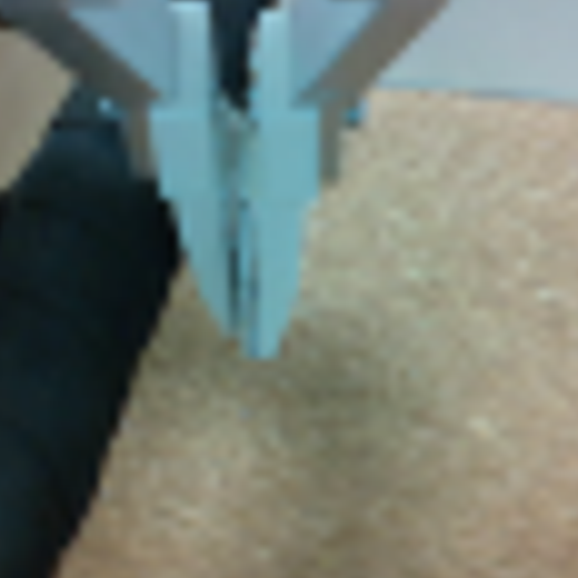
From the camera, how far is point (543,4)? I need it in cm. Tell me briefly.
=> Maybe 40.0 centimeters.
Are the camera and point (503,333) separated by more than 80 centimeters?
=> No
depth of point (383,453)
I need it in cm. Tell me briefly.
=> 31.6 centimeters, roughly.
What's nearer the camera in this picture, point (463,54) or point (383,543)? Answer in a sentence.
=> It looks like point (383,543) is nearer.
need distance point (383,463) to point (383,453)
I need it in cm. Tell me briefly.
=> 0.4 centimeters or so.
